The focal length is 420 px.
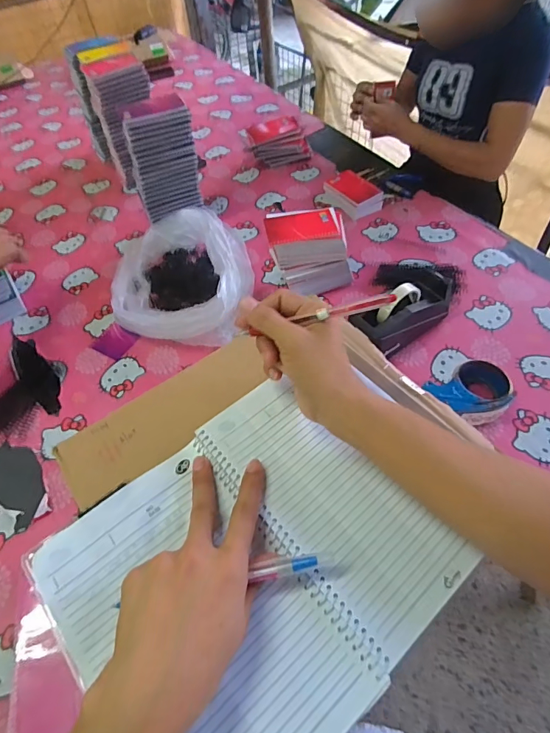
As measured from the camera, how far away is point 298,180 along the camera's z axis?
1.198m

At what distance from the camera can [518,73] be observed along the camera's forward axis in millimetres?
958

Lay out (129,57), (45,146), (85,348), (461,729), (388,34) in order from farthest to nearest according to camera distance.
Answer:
(388,34) → (45,146) → (461,729) → (129,57) → (85,348)

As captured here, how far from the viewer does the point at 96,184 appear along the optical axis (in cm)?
126.2

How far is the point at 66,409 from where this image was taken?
2.540ft

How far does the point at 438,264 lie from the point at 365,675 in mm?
843

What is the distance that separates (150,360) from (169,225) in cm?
34.4

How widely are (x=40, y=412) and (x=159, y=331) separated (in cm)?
26.0

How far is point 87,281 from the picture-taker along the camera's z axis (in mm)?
999

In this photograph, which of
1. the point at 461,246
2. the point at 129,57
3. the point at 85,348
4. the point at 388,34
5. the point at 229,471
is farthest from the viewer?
the point at 388,34

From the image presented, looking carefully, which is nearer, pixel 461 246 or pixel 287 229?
pixel 287 229

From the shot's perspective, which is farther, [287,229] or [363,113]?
[363,113]

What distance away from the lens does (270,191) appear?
1.163 metres

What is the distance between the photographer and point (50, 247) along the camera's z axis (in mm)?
1090

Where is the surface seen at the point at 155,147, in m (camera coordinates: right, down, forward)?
(-0.261, -0.478, 0.887)

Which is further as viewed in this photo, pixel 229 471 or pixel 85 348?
pixel 85 348

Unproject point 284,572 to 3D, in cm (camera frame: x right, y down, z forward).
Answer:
(0.6, 13.4, 28.3)

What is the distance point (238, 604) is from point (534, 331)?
0.795 metres

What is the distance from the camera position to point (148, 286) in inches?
37.25

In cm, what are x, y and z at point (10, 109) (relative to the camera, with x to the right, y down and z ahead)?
(-117.3, -114.4, 179.2)

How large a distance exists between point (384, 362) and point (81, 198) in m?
1.206

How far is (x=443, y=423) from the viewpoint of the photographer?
1.185ft

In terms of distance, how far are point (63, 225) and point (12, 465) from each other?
2.440ft
